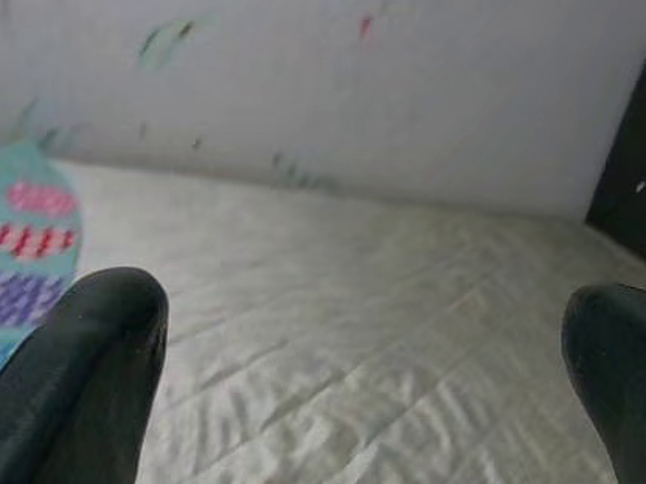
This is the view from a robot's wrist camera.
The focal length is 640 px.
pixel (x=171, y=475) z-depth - 61.9 centimetres
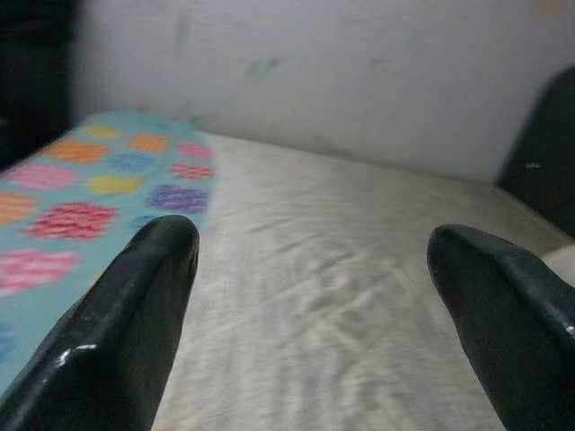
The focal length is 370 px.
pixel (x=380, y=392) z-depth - 55.5 centimetres
